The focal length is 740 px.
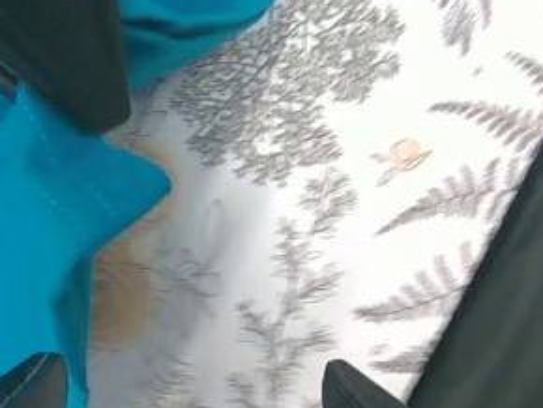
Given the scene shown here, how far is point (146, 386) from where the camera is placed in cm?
25.7

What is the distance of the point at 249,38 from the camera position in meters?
0.246

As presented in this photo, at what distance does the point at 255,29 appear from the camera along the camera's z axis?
0.246m

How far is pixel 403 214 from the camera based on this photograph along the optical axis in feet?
0.826

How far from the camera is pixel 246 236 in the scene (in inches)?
9.93

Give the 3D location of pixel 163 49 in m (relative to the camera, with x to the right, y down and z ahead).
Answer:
(-0.034, -0.048, 0.236)

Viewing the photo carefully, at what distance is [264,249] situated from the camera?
0.829ft

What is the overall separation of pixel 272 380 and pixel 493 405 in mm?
77

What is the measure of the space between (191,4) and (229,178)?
0.057 metres

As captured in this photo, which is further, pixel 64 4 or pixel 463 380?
pixel 463 380

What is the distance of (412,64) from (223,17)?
62 millimetres

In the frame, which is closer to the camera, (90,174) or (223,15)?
(90,174)

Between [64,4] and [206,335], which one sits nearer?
[64,4]

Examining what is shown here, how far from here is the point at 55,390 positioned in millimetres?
137

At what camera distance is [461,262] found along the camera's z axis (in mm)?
253

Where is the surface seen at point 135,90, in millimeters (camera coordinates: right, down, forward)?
(-46, -38, 248)

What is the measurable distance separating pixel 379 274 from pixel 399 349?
0.090 feet

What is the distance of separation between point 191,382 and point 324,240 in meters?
0.069

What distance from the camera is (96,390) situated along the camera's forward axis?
10.14 inches

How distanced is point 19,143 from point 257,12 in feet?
0.401

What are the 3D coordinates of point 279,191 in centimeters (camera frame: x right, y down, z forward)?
(0.2, -0.4, 25.1)
